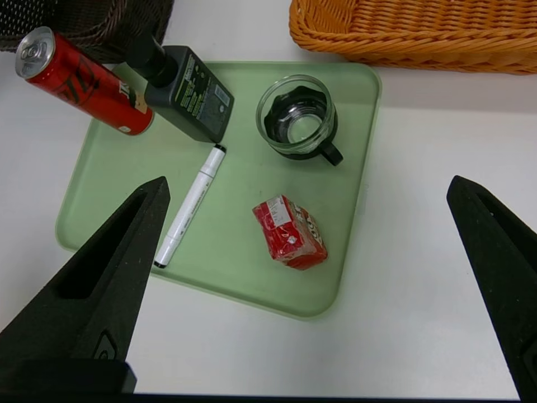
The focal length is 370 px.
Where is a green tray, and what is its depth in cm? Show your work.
Pixel: (221, 263)
Opposite edges: (239, 300), (303, 64)
Apparent size = √((303 − 239)² + (300 − 64)²) = 245 px
Actual size ≈ 27.1 cm
Distance from the camera = focal length × actual size ÷ apparent size = 370 × 27.1 ÷ 245 = 40.9 cm
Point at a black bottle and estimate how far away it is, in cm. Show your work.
Pixel: (187, 95)
Opposite edges: (135, 39), (223, 136)
Apparent size = √((223 − 135)² + (136 − 39)²) = 131 px
Actual size ≈ 13.5 cm
Distance from the camera = focal length × actual size ÷ apparent size = 370 × 13.5 ÷ 131 = 38.1 cm
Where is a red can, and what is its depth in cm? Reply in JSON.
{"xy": [55, 68], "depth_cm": 34.7}
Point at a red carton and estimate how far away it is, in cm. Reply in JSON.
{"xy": [296, 247], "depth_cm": 27.3}
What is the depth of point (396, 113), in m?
0.375
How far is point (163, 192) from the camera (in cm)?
12.2
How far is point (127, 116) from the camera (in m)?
0.438
